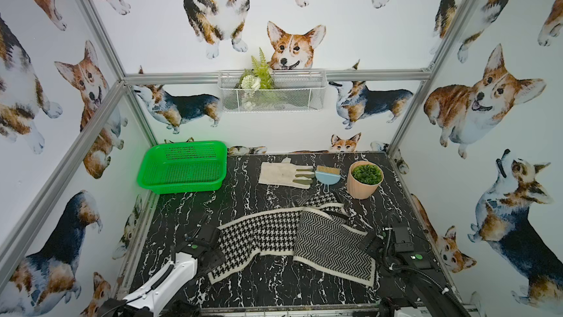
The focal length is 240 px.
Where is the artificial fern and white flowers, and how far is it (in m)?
(258, 79), 0.828 m
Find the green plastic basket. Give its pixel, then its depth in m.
(164, 167), 1.185 m
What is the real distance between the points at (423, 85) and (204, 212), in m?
1.037
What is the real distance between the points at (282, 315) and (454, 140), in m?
0.861
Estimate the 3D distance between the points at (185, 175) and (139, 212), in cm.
25.4
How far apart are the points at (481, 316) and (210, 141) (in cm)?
121.4
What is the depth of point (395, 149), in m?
1.238
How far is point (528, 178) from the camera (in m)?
0.634
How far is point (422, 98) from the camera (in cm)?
102.2
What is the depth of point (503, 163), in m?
0.700
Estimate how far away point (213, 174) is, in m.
1.162
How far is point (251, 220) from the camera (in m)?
0.994
